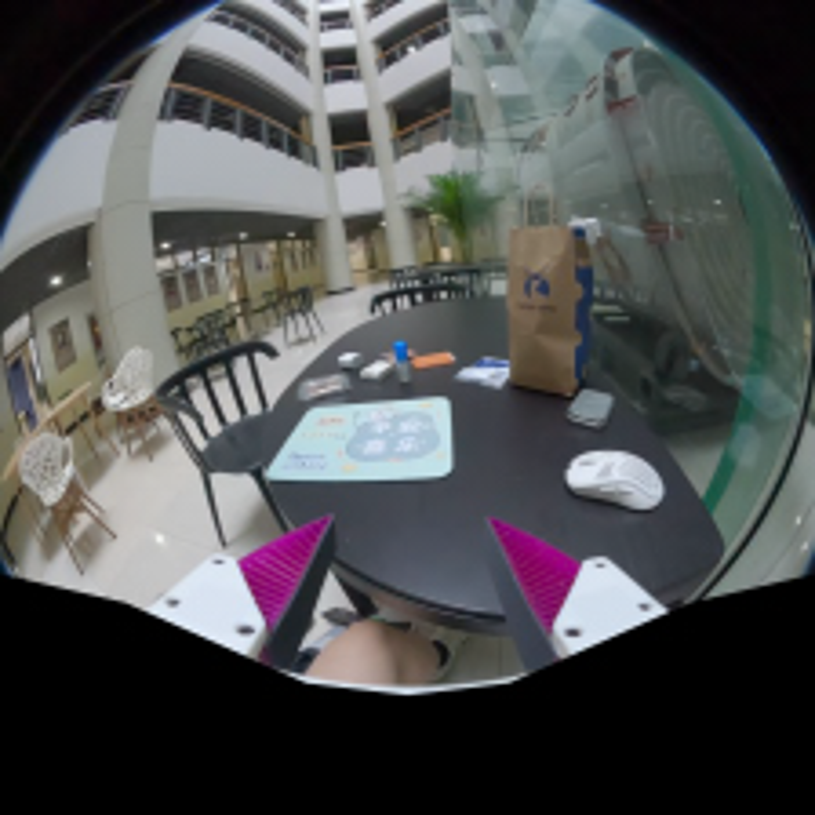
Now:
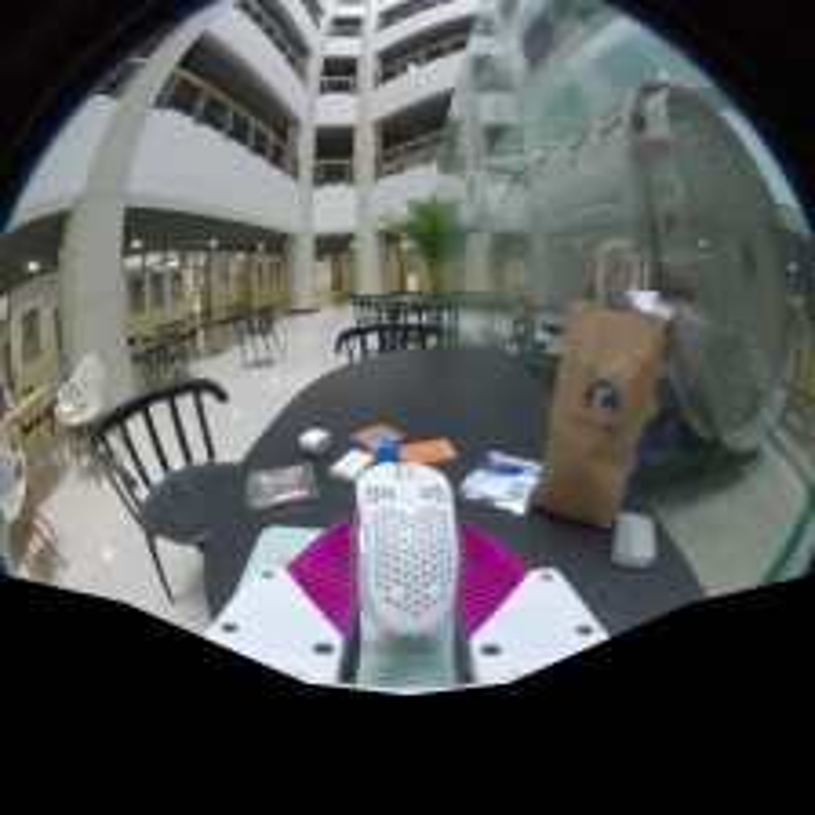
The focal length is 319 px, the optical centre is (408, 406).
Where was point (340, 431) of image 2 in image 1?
[369, 352]
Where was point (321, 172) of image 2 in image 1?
[341, 158]
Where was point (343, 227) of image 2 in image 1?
[371, 207]
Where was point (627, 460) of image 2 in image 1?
[572, 335]
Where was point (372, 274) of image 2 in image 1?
[405, 249]
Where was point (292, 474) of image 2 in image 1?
[332, 379]
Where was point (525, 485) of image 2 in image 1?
[506, 372]
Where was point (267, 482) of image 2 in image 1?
[313, 385]
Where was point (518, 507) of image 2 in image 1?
[498, 384]
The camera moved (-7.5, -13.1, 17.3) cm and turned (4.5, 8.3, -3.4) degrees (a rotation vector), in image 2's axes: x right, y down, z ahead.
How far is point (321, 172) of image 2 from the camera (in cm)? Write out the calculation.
Same point in image 1: (341, 158)
Lens distortion: too large to triangulate
Depth by eye: about 645.8 cm
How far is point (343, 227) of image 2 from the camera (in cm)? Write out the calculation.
Same point in image 1: (371, 207)
Lens distortion: too large to triangulate
Depth by eye: about 713.9 cm
